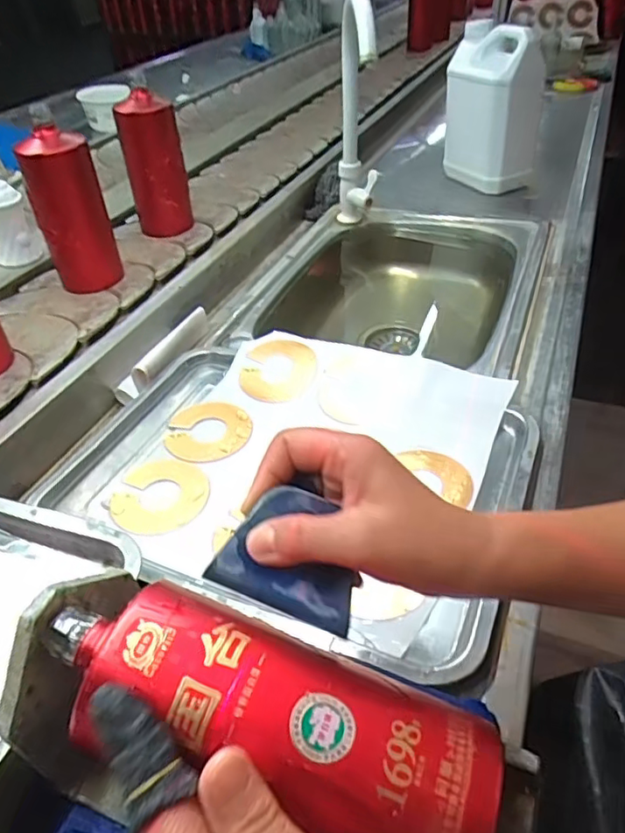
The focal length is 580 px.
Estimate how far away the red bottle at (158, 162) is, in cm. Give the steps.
Edges: (138, 87), (170, 237)
Physical size ≈ 22.6 cm
Size in the image = √((170 - 138)² + (237 - 87)²) = 153 px
Depth = focal length · physical size / size in the image = 580 · 22.6 / 153 = 85.7 cm
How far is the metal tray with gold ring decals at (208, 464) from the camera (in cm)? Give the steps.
Edges: (37, 495), (499, 615)
Physical size ≈ 42.2 cm
Size in the image = √((499 - 37)² + (615 - 495)²) = 477 px
Depth = focal length · physical size / size in the image = 580 · 42.2 / 477 = 51.3 cm
